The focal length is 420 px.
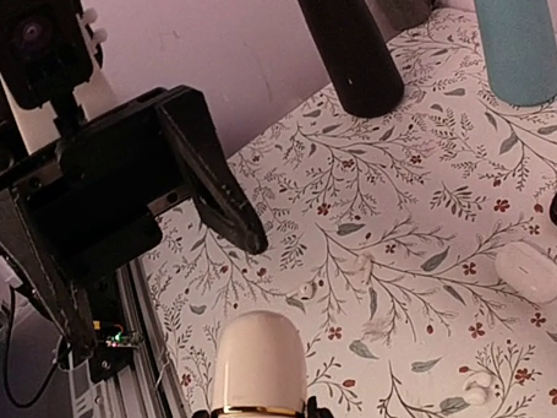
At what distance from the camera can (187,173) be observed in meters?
0.18

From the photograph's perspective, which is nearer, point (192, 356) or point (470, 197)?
point (470, 197)

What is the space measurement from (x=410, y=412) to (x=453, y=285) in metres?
0.12

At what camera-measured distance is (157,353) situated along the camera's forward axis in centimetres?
46.5

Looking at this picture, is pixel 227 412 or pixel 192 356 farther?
pixel 192 356

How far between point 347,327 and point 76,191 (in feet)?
0.93

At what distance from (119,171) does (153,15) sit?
0.50 m

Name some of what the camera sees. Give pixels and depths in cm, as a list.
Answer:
- bench (440, 204): 42.2 cm
- charging case (260, 394): 8.2 cm

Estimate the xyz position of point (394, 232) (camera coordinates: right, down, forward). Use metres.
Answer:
(0.122, 0.024, 0.428)

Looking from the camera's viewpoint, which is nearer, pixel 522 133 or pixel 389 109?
pixel 522 133

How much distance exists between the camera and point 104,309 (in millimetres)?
525

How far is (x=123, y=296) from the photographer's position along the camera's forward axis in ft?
1.86

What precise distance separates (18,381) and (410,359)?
1.957ft

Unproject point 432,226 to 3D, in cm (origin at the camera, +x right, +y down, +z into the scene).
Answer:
(15.8, 1.7, 40.9)

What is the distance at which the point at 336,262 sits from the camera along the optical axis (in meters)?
0.44

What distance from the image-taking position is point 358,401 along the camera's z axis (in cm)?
32.7

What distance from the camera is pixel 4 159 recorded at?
0.25 metres

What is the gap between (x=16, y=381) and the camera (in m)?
0.55
